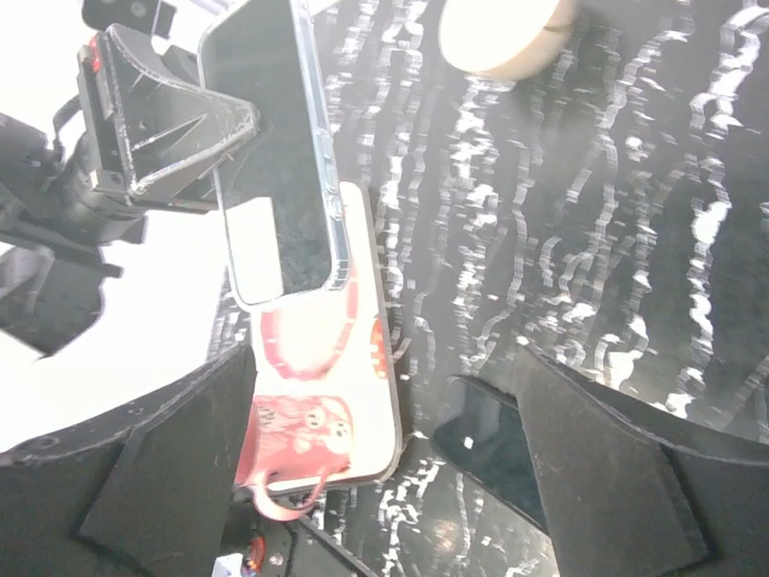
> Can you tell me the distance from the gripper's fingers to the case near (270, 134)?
About 12.6 cm straight-line.
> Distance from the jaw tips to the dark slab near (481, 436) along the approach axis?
7.8 cm.
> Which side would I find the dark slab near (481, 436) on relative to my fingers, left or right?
Right, that's it.
